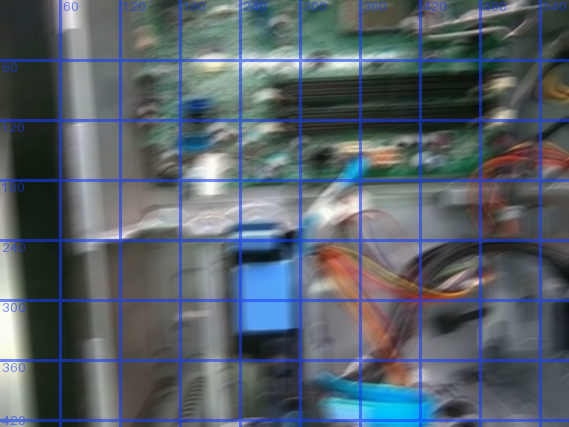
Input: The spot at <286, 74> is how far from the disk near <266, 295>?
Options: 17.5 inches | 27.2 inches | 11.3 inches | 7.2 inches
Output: 7.2 inches
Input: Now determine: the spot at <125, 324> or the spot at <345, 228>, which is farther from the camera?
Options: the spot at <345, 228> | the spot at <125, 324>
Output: the spot at <345, 228>
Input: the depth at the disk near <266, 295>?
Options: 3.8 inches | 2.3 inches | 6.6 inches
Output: 6.6 inches
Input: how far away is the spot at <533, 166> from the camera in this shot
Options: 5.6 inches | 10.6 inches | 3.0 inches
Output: 10.6 inches
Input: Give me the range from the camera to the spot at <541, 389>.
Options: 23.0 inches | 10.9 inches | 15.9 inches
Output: 10.9 inches
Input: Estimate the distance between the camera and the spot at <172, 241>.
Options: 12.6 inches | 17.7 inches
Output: 12.6 inches
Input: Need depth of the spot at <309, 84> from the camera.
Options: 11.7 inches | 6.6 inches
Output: 11.7 inches
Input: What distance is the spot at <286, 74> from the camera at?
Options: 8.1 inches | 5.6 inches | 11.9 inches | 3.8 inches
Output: 11.9 inches
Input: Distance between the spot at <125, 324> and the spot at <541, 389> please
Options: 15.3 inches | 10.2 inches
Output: 10.2 inches
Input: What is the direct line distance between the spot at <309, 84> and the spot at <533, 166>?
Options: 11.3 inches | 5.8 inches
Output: 5.8 inches
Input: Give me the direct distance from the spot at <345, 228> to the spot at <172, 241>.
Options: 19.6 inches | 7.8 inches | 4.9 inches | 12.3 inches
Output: 4.9 inches
